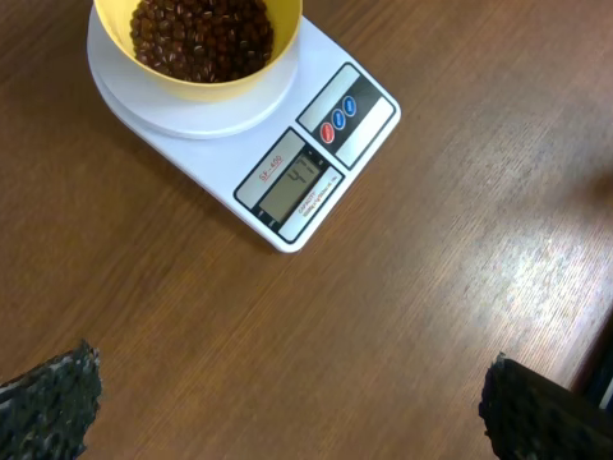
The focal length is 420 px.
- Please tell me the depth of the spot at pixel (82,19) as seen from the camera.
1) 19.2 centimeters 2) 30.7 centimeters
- 2) 30.7 centimeters
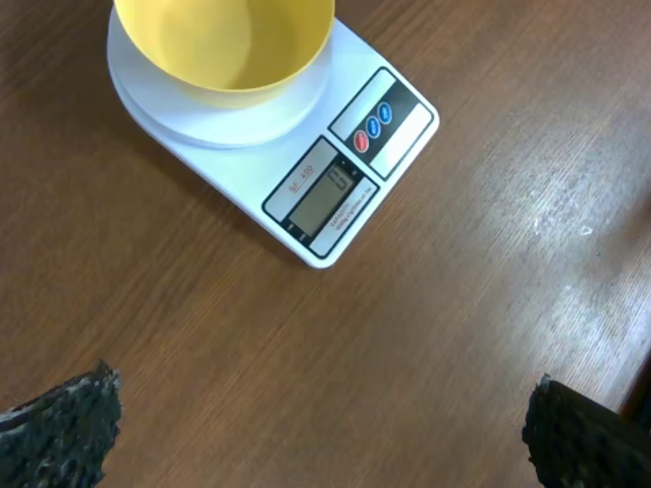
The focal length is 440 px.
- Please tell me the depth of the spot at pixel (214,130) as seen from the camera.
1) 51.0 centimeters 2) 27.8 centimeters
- 2) 27.8 centimeters
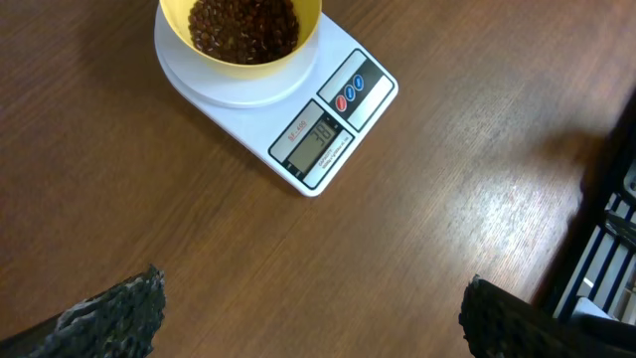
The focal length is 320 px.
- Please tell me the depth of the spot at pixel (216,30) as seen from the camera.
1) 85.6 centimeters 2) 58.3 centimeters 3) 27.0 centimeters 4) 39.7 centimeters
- 3) 27.0 centimeters
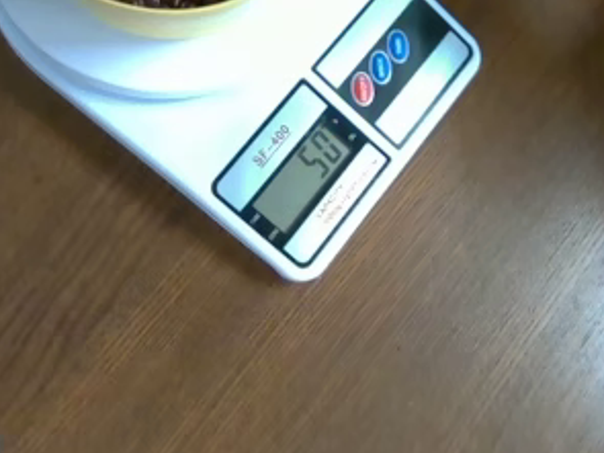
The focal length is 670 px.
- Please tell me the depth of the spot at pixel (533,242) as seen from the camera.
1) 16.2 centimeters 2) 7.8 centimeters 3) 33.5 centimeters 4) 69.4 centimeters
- 3) 33.5 centimeters
